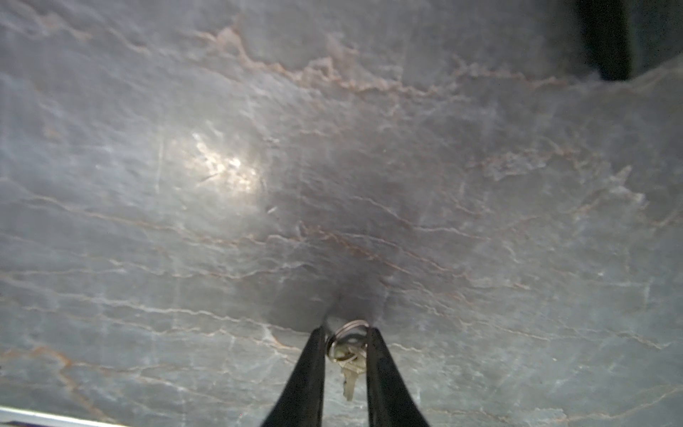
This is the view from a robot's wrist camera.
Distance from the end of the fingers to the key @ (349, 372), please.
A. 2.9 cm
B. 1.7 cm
A. 2.9 cm
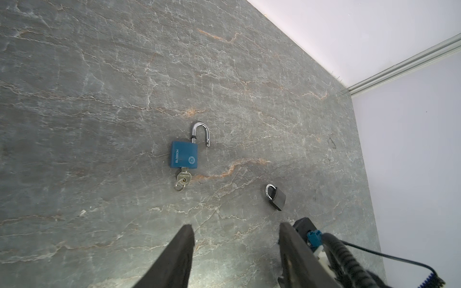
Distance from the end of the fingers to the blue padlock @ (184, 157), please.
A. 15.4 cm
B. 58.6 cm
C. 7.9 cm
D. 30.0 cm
A. 15.4 cm
